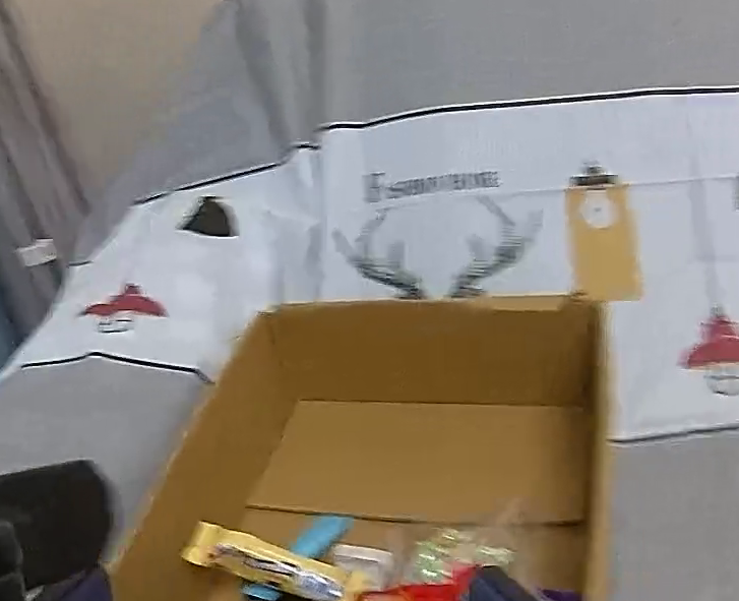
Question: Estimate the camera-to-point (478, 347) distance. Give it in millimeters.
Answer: Approx. 596 millimetres

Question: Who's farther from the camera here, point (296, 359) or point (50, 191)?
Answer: Point (50, 191)

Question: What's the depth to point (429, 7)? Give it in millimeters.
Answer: Approx. 742 millimetres

